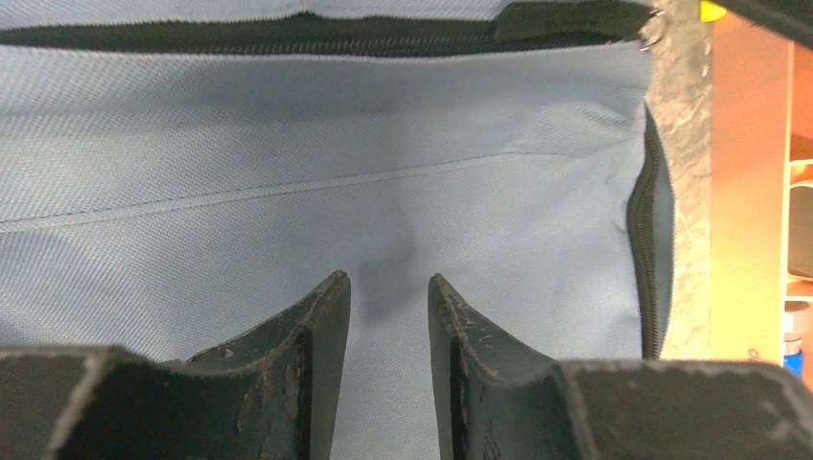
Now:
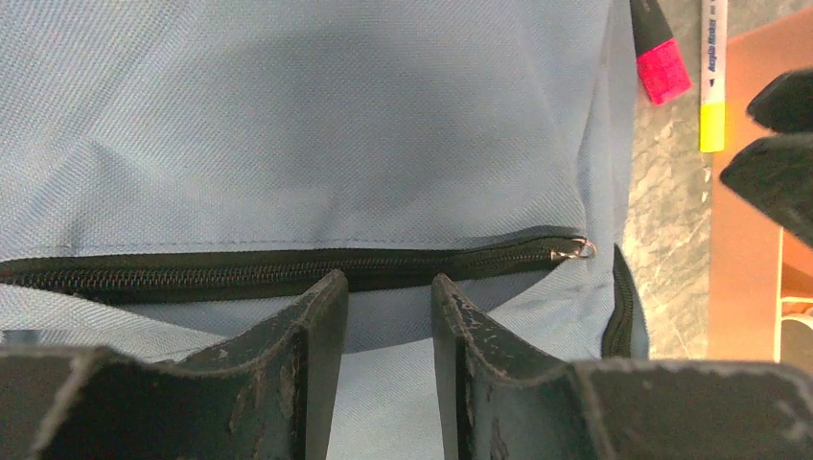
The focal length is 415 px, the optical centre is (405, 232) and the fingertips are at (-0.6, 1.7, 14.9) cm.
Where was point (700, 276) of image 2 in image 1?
[702, 157]
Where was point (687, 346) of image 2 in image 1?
[692, 230]
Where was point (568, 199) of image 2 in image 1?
out of view
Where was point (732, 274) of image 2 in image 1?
[736, 149]
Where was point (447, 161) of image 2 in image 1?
out of view
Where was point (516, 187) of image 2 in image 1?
out of view
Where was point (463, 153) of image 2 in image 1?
out of view
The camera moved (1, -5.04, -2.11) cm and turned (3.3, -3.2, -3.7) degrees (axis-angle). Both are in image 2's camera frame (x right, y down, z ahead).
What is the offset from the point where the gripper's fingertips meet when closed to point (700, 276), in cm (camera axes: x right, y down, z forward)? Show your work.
Match in image 1: (702, 157)
Lens distortion: small
With the camera's turn undone = (702, 157) rotated by (-3.3, 3.2, 3.7) degrees = (740, 199)
Parallax in y = 199 − 276 = -77 px
Pixels from centre = 199 − 232 = -33 px
Depth = (focal length × move down − pixels from centre × move ahead) ÷ parallax = (415 × (-5.04) − (-33) × (-2.11)) ÷ (-77) = (-2091.6 − 69.63) ÷ (-77) = -2161.23 ÷ (-77) = 28.1 cm
Right of the camera ≈ 20.3 cm
Down from the camera ≈ 3.0 cm
Offset = (right, down, depth) − fingertips = (20.3, 3.0, 28.1) − (-0.6, 1.7, 14.9) = (20.9, 1.3, 13.2) cm
If I closed now, would that point be between the fingertips? no
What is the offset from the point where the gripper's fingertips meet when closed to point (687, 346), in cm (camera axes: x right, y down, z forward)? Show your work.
Match in image 1: (692, 230)
Lens distortion: small
With the camera's turn undone = (692, 230) rotated by (-3.3, 3.2, 3.7) degrees = (727, 274)
Parallax in y = 274 − 346 = -72 px
Pixels from centre = 274 − 232 = 42 px
Depth = (focal length × move down − pixels from centre × move ahead) ÷ parallax = (415 × (-5.04) − 42 × (-2.11)) ÷ (-72) = (-2091.6 − (-88.62)) ÷ (-72) = -2002.98 ÷ (-72) = 27.8 cm
Right of the camera ≈ 19.2 cm
Down from the camera ≈ 7.7 cm
Offset = (right, down, depth) − fingertips = (19.2, 7.7, 27.8) − (-0.6, 1.7, 14.9) = (19.8, 6.0, 12.9) cm
If I closed now, would that point be between the fingertips? no
